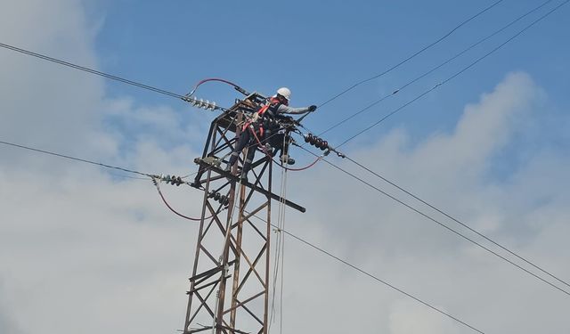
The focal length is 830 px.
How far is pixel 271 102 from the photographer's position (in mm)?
21844

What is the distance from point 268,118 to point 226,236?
11.3ft

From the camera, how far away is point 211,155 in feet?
73.2

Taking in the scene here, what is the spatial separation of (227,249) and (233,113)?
4.14m

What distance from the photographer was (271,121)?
2189cm

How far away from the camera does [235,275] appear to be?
812 inches

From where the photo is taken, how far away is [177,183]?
2259cm

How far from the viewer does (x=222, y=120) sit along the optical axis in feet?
74.2

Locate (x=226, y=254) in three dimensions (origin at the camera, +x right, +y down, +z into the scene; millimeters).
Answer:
(-1436, 2149, 20422)

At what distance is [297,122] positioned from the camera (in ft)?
72.0

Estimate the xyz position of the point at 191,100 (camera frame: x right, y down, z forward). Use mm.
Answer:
(-2448, -1740, 21609)

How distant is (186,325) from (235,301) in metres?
1.34

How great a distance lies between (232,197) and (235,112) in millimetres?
2620

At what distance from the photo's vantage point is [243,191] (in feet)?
71.4

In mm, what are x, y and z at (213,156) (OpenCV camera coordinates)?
(-1931, -288, 22344)

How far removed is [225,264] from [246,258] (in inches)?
37.8

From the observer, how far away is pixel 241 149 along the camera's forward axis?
21.9 m
